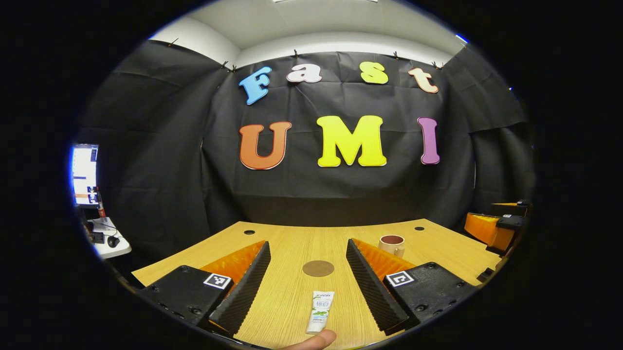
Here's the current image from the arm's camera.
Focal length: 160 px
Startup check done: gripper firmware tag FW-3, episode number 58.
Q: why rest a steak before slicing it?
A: Resting lets the juices settle so less runs out when you cut it.
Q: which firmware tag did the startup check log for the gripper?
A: FW-3
Q: Now find how far the round brown coaster at x=318, y=268 is from point x=286, y=292.
A: 5.4 in
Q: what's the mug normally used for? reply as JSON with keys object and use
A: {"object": "mug", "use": "holding drinks"}
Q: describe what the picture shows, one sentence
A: A fisheye view between two black and orange gripper jaws shows a small white and green tube by a fingertip on a wooden desk, with a mug behind it and colorful letters reading Fast UMI on a black curtain.
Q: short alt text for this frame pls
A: Fisheye gripper view of a tabletop
